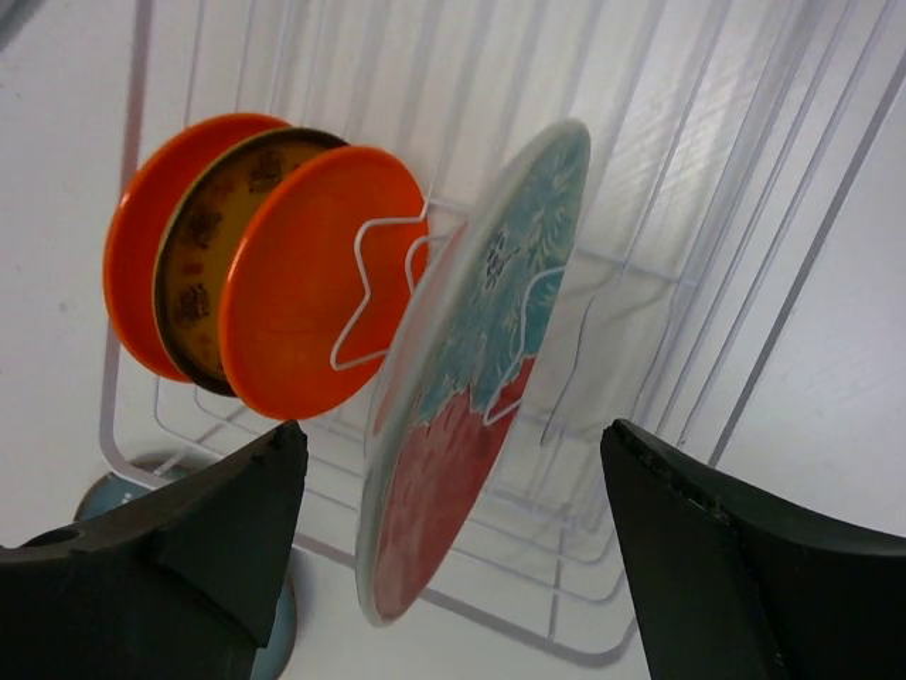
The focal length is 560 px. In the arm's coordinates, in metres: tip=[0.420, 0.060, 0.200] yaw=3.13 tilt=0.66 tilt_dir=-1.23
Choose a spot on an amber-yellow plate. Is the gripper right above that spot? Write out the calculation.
Amber-yellow plate: at (213, 268)
Going straight down, the gripper lands at: (542, 305)
Offset right in the picture ≈ -0.134 m
Offset up in the picture ≈ 0.032 m
Picture right, in the arm's axes = (cos(yaw), sin(yaw)) = (cos(3.13), sin(3.13)) = (-1.000, 0.012)
Picture up, in the arm's axes = (-sin(yaw), cos(yaw)) = (-0.012, -1.000)
Move = offset right * picture right + offset up * picture up = -0.134 * (-1.000, 0.012) + 0.032 * (-0.012, -1.000) = (0.134, -0.034) m
Goal = tip + move = (0.420, 0.060) + (0.134, -0.034) = (0.554, 0.026) m
Length of the move = sqrt(0.134^2 + (-0.034)^2) = 0.138 m
Lined up (within 0.02 m)? 0.138 >= 0.02, so no
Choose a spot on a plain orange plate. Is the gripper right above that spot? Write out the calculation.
Plain orange plate: at (319, 296)
Going straight down, the gripper lands at: (542, 305)
Offset right in the picture ≈ -0.097 m
Offset up in the picture ≈ 0.017 m
Picture right, in the arm's axes = (cos(yaw), sin(yaw)) = (cos(3.13), sin(3.13)) = (-1.000, 0.012)
Picture up, in the arm's axes = (-sin(yaw), cos(yaw)) = (-0.012, -1.000)
Move = offset right * picture right + offset up * picture up = -0.097 * (-1.000, 0.012) + 0.017 * (-0.012, -1.000) = (0.097, -0.018) m
Goal = tip + move = (0.420, 0.060) + (0.097, -0.018) = (0.517, 0.042) m
Length of the move = sqrt(0.097^2 + (-0.018)^2) = 0.099 m
Lined up (within 0.02 m)? 0.099 >= 0.02, so no
